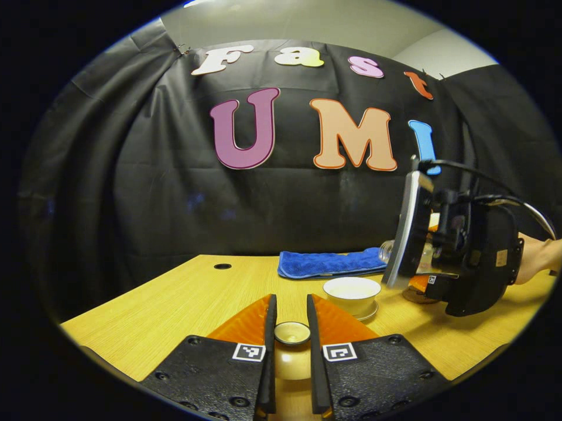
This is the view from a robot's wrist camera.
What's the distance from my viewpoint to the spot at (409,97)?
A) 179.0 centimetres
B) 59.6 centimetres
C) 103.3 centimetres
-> B
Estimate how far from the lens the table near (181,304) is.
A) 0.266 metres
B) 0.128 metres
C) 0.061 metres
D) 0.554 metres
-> A
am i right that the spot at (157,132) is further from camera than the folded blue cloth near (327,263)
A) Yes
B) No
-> A
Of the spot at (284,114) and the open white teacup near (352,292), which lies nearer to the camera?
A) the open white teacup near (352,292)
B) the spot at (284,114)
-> A
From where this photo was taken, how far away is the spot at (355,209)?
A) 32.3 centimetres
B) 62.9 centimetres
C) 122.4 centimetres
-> B
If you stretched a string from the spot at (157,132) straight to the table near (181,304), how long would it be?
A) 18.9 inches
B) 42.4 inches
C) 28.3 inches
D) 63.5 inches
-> C
